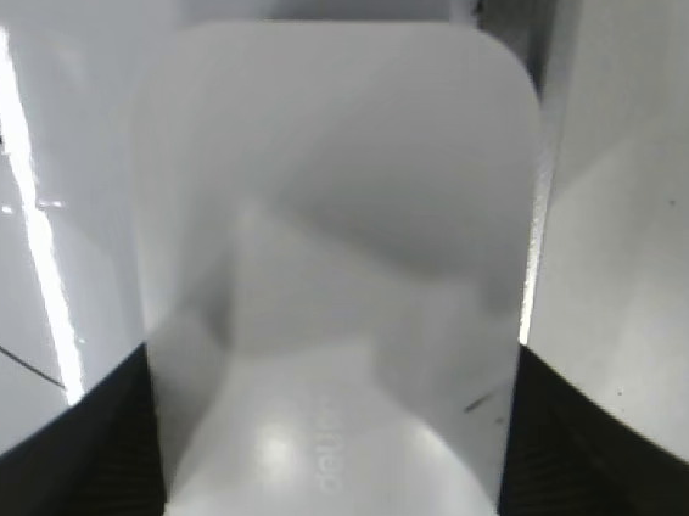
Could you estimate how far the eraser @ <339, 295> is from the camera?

I'd say 9 centimeters.

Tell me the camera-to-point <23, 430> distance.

Estimated at 18 centimeters.

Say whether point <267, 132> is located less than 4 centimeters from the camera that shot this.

no

